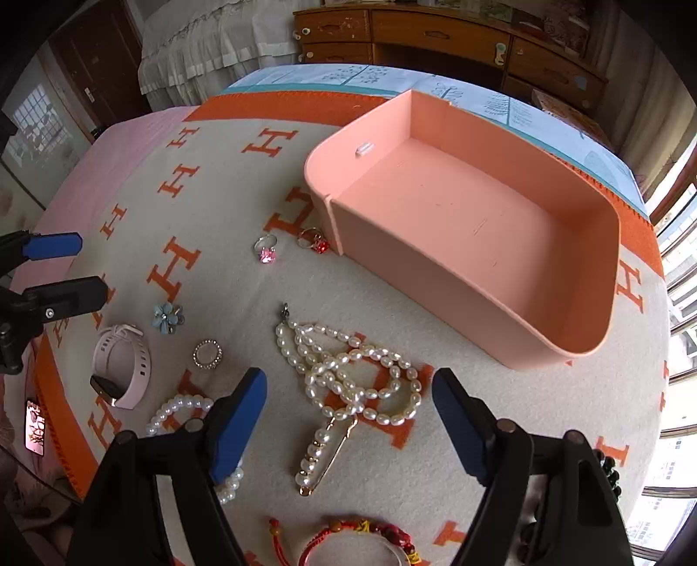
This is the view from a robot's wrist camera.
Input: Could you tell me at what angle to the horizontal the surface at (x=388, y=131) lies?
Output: around 89 degrees
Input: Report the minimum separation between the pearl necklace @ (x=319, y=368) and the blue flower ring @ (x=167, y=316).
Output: around 6.8 centimetres
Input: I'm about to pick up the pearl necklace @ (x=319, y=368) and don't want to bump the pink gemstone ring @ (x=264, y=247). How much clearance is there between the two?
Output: around 3.3 centimetres
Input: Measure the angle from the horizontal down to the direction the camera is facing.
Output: around 64 degrees
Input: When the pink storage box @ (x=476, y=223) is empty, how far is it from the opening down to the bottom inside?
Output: around 4.5 centimetres
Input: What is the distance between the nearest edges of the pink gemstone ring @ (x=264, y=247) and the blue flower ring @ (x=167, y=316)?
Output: around 6.3 centimetres
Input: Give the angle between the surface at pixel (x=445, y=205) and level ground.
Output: around 1 degree
